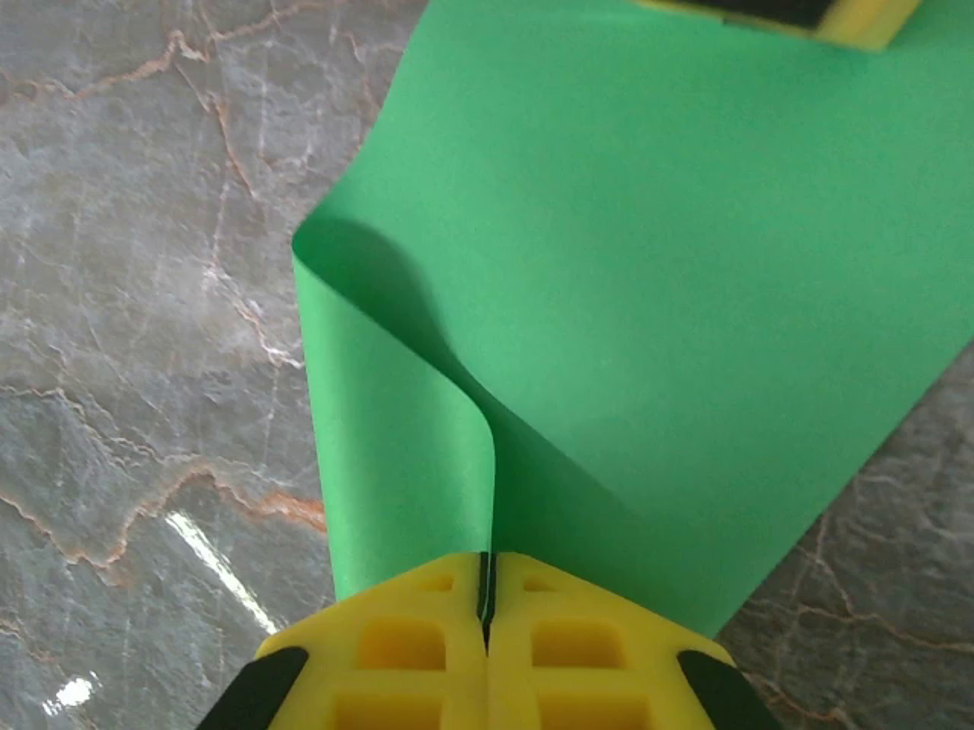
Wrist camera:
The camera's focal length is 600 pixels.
sideways and up-down end effector shift to the green sheet at [633, 269] = Right 2.0 cm, up 4.7 cm
the green sheet at [633, 269] forward offset from the gripper tips along the tool axis = 1.3 cm
